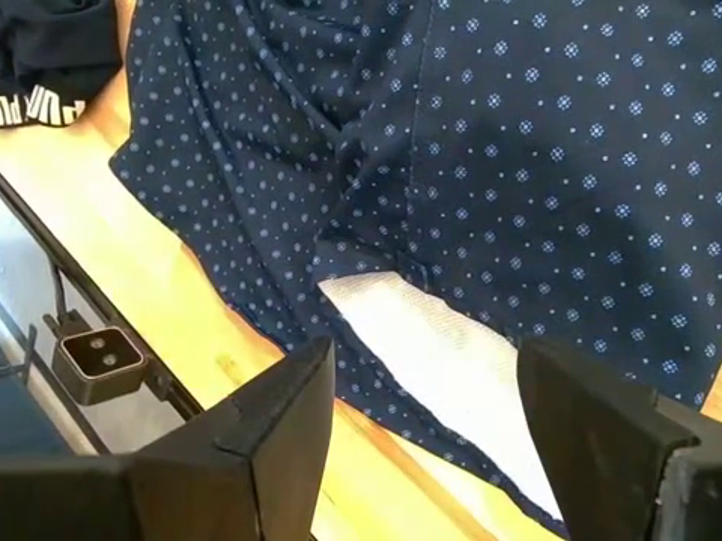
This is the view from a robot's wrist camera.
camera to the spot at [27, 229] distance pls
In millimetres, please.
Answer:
Roughly 462 millimetres.
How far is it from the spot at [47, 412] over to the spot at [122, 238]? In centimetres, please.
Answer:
Roughly 222.4 centimetres.
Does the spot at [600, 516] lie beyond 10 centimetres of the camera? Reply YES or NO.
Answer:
NO.
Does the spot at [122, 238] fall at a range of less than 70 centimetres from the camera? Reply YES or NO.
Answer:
YES.
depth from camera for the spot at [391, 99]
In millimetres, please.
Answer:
Roughly 217 millimetres.
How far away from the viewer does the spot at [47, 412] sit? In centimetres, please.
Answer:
Roughly 216.3 centimetres.
